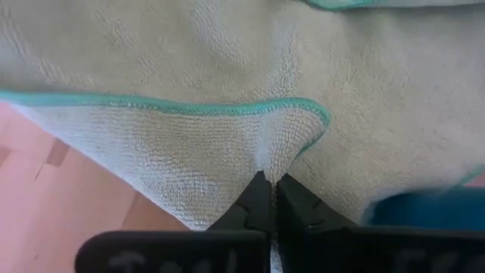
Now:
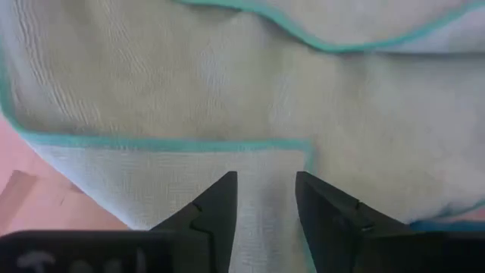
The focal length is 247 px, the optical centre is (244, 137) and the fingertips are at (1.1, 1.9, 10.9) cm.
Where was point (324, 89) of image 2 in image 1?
[329, 48]
